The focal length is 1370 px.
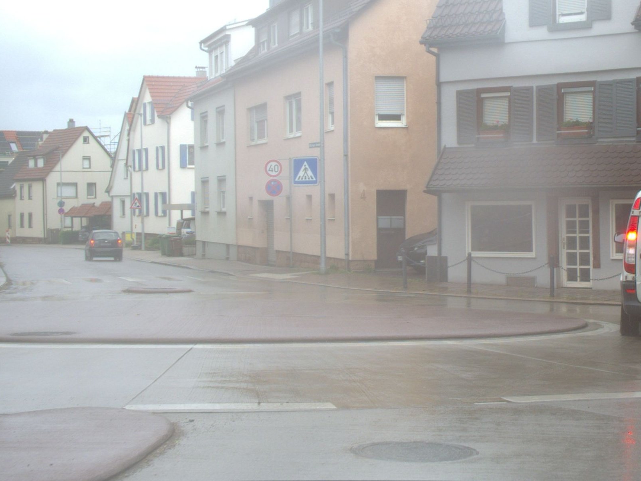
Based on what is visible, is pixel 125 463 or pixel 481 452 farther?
pixel 481 452

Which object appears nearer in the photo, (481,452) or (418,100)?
(481,452)

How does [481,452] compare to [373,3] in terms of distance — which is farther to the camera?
[373,3]

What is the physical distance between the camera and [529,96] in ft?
99.7

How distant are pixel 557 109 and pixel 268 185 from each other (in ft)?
69.2

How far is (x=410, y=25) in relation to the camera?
126 feet

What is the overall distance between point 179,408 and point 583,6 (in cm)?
2110

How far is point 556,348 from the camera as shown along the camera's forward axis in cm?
1523

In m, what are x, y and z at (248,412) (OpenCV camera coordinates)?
(-0.54, 1.28, 10.29)

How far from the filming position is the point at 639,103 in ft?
94.2

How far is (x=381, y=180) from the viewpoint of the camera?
44.0 meters

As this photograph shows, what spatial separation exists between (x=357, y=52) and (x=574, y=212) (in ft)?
34.7

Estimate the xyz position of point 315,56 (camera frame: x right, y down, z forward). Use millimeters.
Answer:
(-142, -5748, 43160)

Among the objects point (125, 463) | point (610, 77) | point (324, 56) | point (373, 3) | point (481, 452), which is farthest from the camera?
point (324, 56)

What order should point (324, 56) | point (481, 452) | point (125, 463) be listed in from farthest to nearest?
point (324, 56)
point (481, 452)
point (125, 463)

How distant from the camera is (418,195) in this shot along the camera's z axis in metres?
38.8

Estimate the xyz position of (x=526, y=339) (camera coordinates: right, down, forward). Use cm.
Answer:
(243, 116, 1616)

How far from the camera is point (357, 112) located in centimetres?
3839

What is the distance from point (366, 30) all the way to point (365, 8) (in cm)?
115

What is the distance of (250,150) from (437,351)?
38640mm

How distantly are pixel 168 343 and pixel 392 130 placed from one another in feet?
79.7

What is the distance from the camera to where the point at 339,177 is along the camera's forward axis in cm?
4052

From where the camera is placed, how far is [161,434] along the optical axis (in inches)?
359
